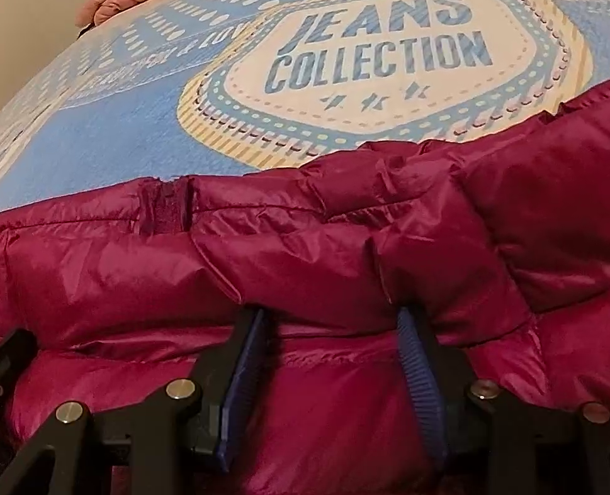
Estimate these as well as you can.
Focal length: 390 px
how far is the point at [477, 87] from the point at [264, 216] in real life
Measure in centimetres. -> They're about 15.1 cm apart.
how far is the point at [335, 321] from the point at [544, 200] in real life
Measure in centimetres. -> They're about 6.9 cm apart.
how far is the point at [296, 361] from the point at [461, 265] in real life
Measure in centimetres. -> They're about 5.5 cm apart.
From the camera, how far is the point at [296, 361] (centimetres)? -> 11.2 cm or so.
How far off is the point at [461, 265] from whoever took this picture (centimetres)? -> The camera is 10.0 cm from the point at [461, 265].
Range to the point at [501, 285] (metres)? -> Estimated at 0.101 m.
